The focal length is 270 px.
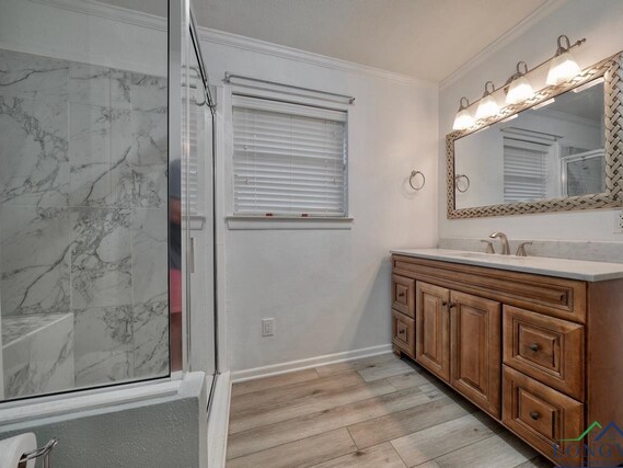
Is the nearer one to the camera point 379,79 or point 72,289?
point 72,289

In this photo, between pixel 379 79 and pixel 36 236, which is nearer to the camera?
pixel 36 236

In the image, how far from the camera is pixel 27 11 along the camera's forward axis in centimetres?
129

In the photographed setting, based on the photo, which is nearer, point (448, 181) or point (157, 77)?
point (157, 77)

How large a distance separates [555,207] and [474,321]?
31.0 inches

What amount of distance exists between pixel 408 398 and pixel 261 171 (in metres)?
1.73

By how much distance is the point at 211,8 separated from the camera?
1586mm

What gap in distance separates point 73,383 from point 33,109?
4.14 feet

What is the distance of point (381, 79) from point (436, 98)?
547 millimetres

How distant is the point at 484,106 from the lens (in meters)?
1.81

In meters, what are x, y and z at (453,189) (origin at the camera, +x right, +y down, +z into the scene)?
(1.15, -0.36, 2.13)

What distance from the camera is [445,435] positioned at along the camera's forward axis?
130cm

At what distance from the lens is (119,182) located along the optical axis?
149 centimetres

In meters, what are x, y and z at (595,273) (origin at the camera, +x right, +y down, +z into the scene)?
(1.00, 0.14, 0.91)

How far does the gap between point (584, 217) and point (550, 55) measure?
950 mm

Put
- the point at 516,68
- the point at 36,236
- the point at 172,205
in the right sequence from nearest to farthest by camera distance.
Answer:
the point at 172,205 → the point at 36,236 → the point at 516,68

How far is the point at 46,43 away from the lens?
1390 millimetres

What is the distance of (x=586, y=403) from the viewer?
3.04ft

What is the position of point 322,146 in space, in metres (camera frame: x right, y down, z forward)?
(0.09, -0.66, 2.05)

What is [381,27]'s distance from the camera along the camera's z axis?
168 cm

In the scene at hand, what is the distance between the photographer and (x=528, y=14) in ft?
5.06

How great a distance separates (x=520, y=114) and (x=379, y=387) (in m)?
1.94

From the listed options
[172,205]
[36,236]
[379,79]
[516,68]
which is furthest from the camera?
[379,79]
